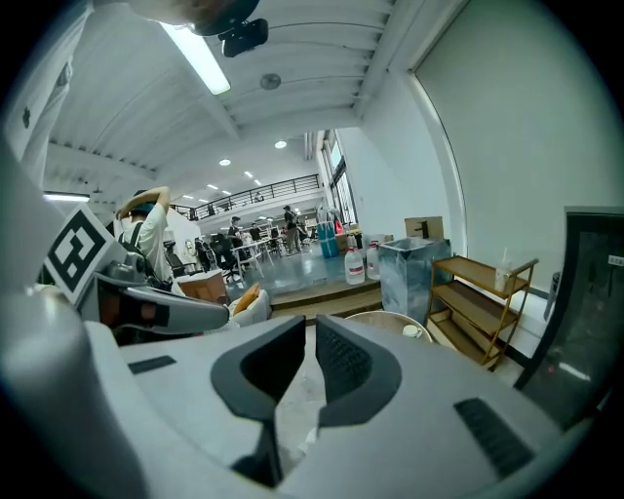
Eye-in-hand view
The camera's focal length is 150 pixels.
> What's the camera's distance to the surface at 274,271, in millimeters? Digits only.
3307
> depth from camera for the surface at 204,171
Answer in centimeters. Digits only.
521.2
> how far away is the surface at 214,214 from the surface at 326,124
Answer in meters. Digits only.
6.603
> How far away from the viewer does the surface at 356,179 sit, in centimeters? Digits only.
289.5
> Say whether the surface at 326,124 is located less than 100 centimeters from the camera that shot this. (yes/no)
No.
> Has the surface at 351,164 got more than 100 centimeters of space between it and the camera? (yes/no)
Yes.
